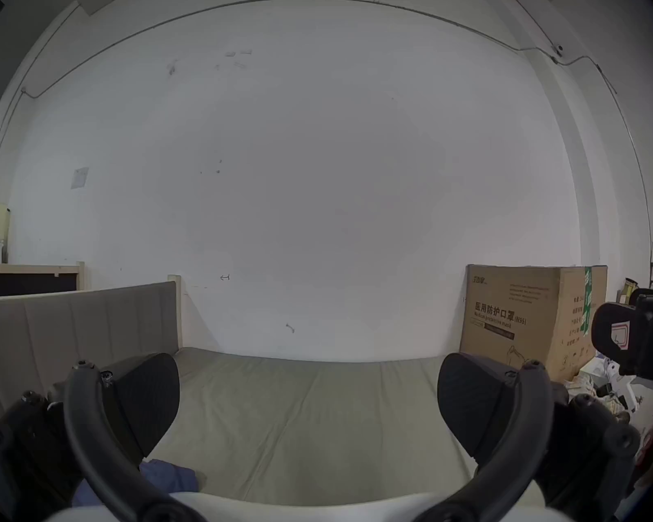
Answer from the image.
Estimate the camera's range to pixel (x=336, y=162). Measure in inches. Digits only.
42.3
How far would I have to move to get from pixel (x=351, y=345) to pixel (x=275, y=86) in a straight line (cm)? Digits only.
146.8
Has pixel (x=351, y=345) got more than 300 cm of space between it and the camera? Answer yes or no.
no
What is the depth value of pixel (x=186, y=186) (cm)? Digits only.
104.4
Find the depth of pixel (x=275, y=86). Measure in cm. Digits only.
105.7
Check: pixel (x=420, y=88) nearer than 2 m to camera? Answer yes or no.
yes
